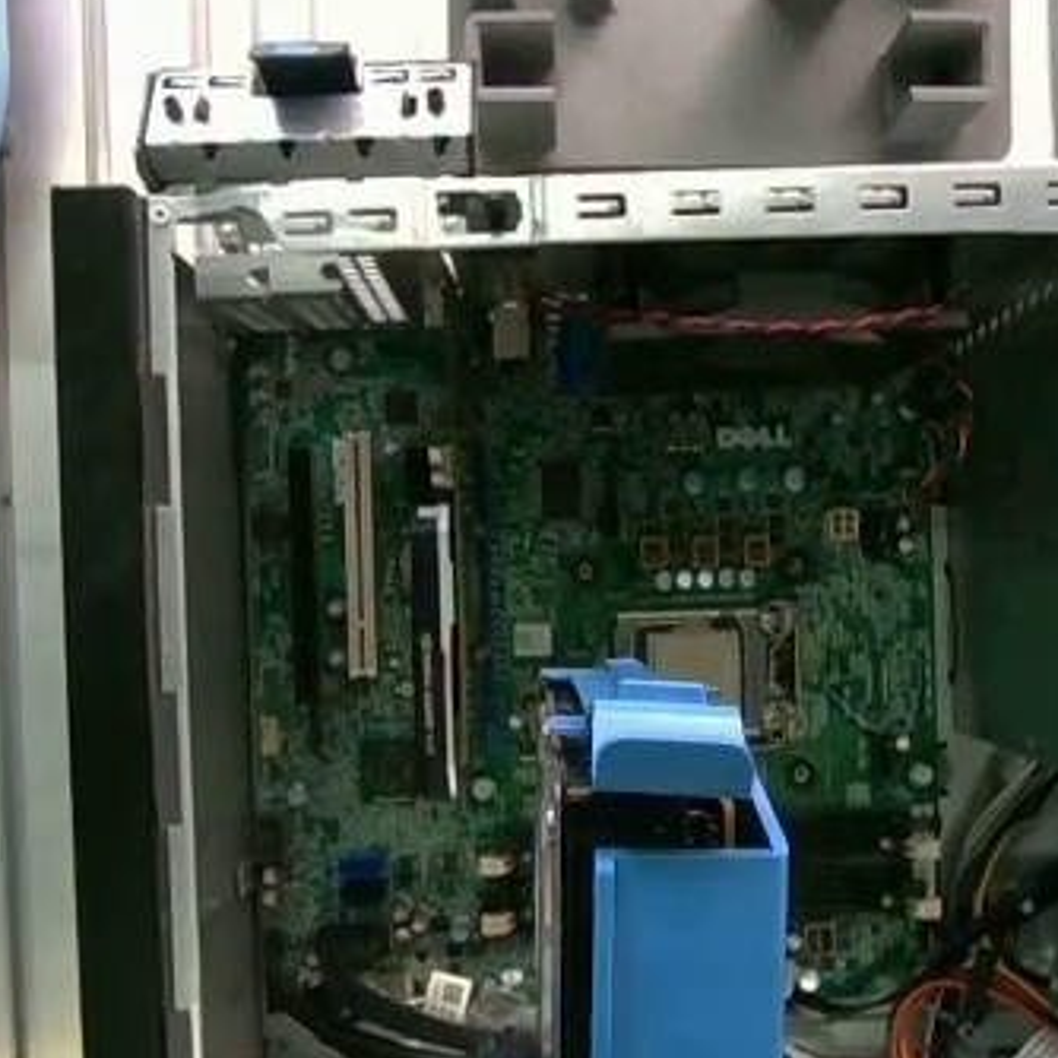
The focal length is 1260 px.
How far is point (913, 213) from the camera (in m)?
0.29
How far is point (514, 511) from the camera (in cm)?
44.5
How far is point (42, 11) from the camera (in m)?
0.46
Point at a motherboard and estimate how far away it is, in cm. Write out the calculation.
Pixel: (508, 489)
Edge pixels: (255, 670), (936, 642)
Apparent span = √((936 - 255)² + (670 - 642)²) = 682 px
Actual span ≈ 24.2 cm
Distance from the camera = focal length · actual span / apparent span = 1260 · 24.2 / 682 = 44.7 cm
